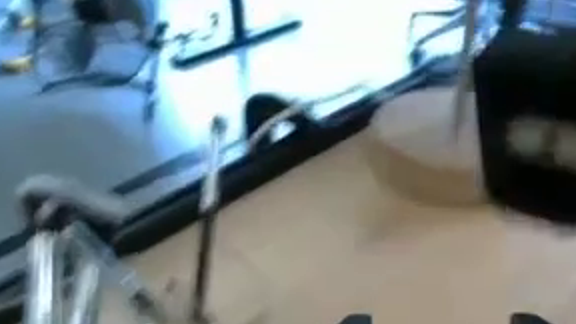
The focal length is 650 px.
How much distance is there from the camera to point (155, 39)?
2607 mm

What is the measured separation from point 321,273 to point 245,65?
8.282ft

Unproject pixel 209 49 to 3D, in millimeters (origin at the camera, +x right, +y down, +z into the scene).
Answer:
(-329, -484, 2982)

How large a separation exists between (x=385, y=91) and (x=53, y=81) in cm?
239.8

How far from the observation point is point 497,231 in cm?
44.4

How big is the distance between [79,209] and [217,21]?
3.010 metres

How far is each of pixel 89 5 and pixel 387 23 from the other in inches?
55.94

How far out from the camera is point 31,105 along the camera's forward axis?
261.5 centimetres

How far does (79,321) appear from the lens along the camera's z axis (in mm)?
288

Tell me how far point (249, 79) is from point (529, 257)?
240.2cm

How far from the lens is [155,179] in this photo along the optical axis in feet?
6.999

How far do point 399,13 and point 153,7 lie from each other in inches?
54.78

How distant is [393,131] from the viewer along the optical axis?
0.512 meters

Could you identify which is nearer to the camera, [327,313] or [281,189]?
[327,313]

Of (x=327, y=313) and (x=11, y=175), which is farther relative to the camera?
(x=11, y=175)

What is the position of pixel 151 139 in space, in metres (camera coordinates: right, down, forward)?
(-0.462, -0.072, 2.359)

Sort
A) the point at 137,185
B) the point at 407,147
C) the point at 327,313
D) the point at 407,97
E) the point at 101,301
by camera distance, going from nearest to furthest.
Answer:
1. the point at 101,301
2. the point at 327,313
3. the point at 407,147
4. the point at 407,97
5. the point at 137,185

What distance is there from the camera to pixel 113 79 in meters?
2.675

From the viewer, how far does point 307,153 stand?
0.540 metres

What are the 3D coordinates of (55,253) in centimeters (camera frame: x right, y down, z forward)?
(-9.7, 3.9, 28.9)

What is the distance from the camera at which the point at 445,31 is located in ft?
9.955

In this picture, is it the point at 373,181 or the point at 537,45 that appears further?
the point at 373,181

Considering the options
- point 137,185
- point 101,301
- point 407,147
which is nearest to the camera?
point 101,301
